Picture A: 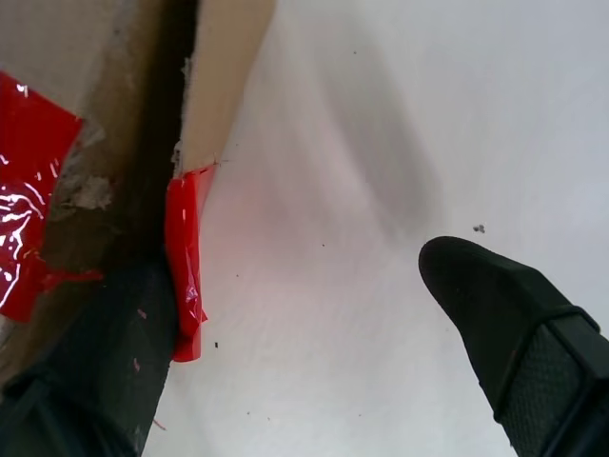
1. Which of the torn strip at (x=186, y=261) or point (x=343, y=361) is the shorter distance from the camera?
torn strip at (x=186, y=261)
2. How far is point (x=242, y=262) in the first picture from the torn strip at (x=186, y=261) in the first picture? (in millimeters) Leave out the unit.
62
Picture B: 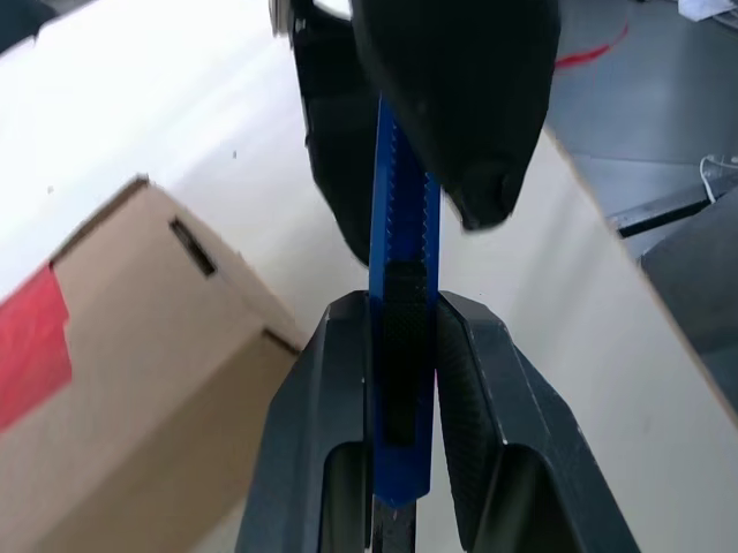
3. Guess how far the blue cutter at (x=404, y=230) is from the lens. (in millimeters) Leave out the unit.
95
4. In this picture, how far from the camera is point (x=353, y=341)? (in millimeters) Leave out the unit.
72
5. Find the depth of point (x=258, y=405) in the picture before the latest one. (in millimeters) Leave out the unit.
142
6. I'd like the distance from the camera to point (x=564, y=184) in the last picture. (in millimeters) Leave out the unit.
185
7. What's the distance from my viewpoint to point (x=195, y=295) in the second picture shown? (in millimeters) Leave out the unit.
128
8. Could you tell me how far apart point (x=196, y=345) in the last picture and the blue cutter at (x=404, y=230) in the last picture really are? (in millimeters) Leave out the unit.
64
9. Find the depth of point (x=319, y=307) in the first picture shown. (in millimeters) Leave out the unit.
134
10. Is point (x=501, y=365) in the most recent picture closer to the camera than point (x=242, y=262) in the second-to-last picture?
Yes
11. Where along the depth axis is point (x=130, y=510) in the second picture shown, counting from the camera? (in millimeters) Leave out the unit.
118
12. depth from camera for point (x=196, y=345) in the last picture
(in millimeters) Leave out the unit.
120
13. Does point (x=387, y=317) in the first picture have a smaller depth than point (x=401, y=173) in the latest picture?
No
